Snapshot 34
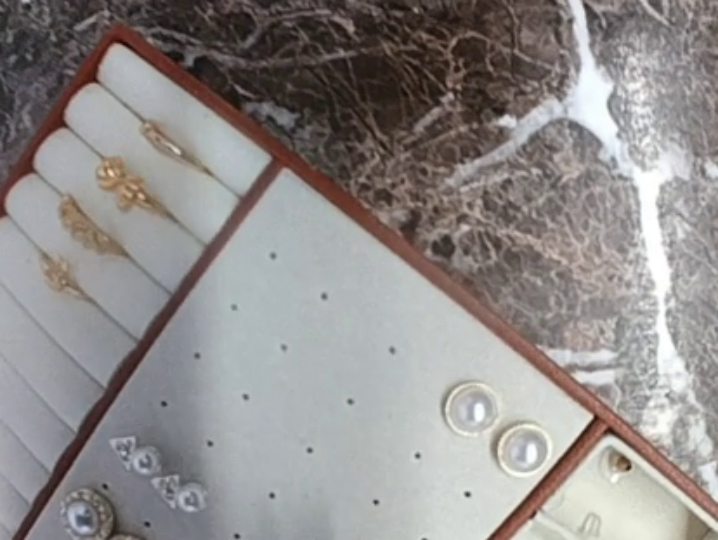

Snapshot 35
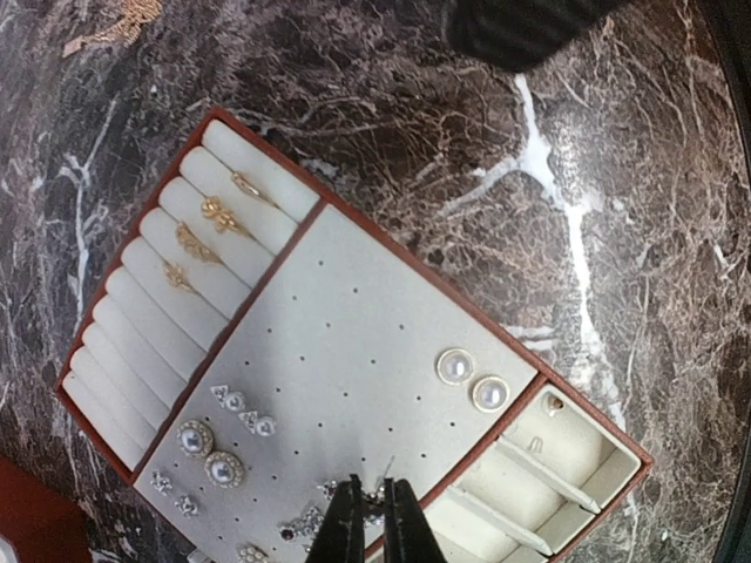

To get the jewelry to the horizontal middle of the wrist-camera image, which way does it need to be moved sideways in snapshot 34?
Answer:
right
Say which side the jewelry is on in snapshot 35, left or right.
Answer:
left
